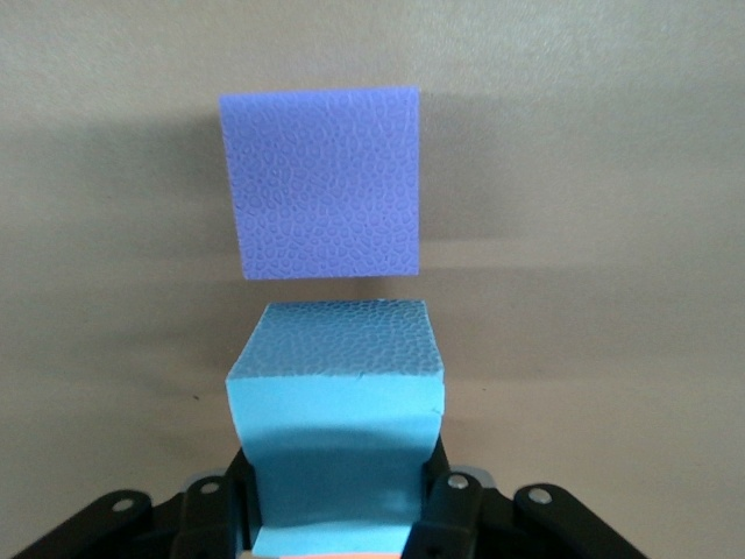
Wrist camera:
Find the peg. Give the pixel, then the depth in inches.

I don't see any peg in this image.

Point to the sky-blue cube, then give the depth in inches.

(338, 419), 5 inches

